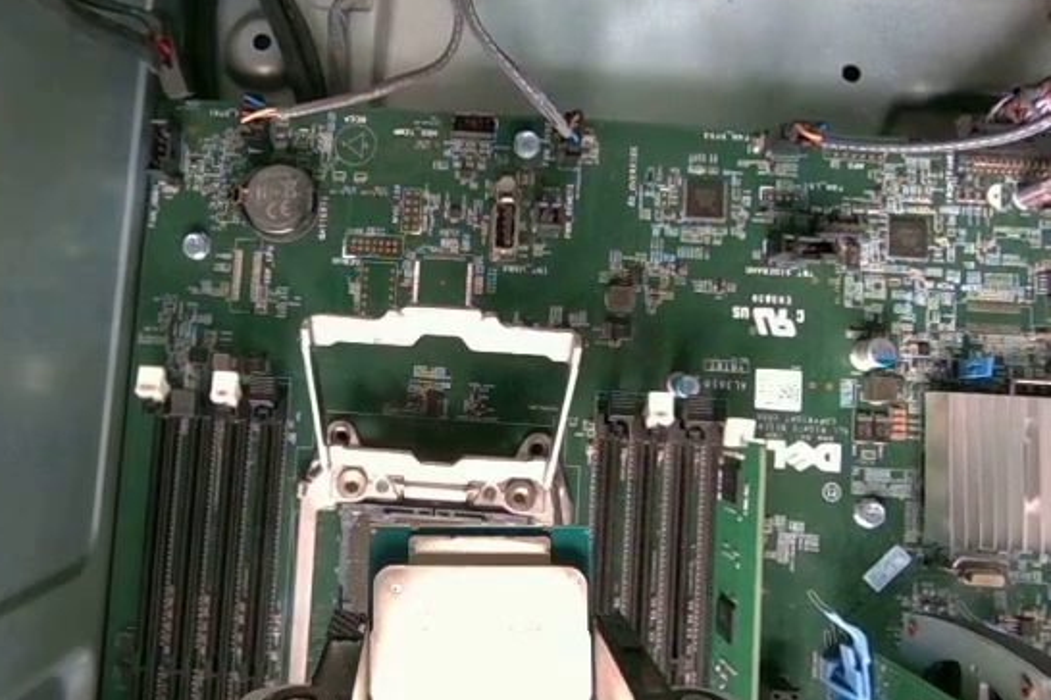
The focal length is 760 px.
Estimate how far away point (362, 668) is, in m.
0.135
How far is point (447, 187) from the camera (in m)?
0.222
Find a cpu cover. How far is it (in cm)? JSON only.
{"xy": [435, 329], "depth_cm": 16.6}
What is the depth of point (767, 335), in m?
0.215
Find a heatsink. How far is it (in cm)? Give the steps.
Location: (984, 474)
Edges: (986, 550), (988, 394)
Apparent size = sqrt((988 - 986)^2 + (550 - 394)^2) = 156 px
True size ≈ 4.1 cm
Distance from the camera = focal length * true size / apparent size = 760 * 4.1 / 156 = 20.0 cm
